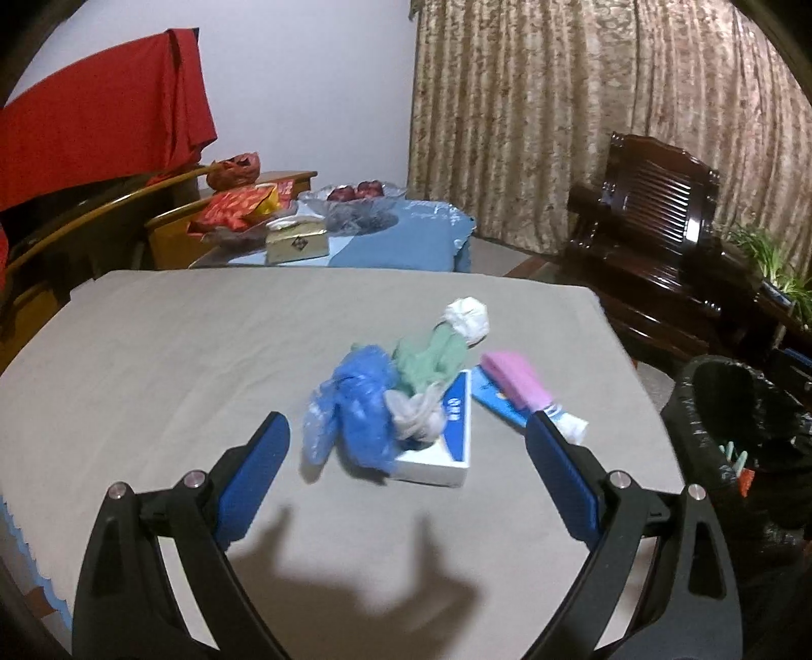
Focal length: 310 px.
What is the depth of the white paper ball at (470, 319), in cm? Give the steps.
True span ≈ 5.4 cm
Edge pixels: (452, 302), (487, 335)
Span in the image = √((487 - 452)² + (335 - 302)²) = 48 px
Distance = focal length × true span / span in the image = 310 × 5.4 / 48 = 34.9 cm
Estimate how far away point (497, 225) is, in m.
2.143
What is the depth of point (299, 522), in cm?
18.4
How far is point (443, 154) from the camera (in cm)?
212.1
